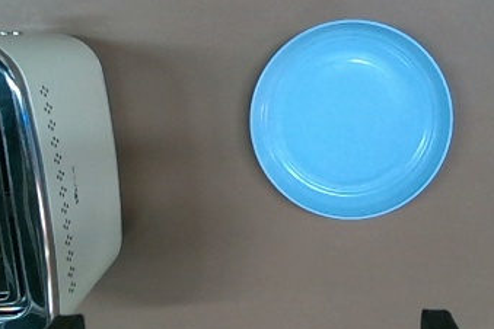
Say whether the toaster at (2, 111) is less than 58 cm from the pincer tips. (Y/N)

Y

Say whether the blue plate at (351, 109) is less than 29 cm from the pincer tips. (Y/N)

N

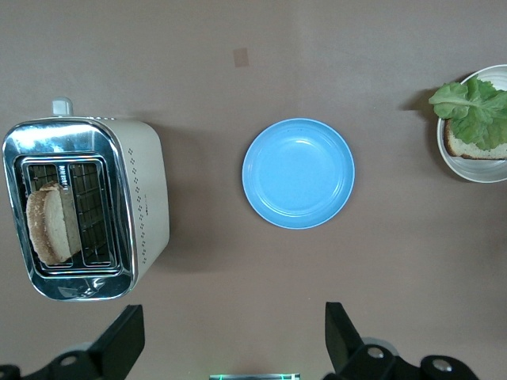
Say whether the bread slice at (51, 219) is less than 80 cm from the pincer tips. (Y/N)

Y

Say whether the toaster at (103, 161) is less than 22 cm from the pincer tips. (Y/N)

N

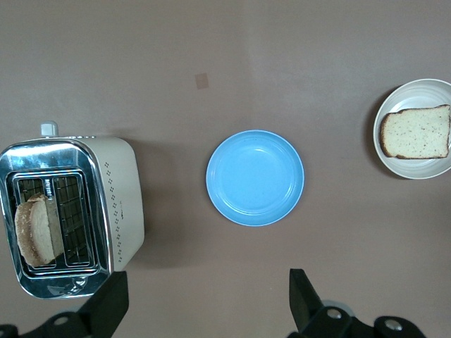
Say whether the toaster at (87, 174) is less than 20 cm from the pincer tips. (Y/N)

N

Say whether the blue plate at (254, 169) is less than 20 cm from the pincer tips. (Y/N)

N

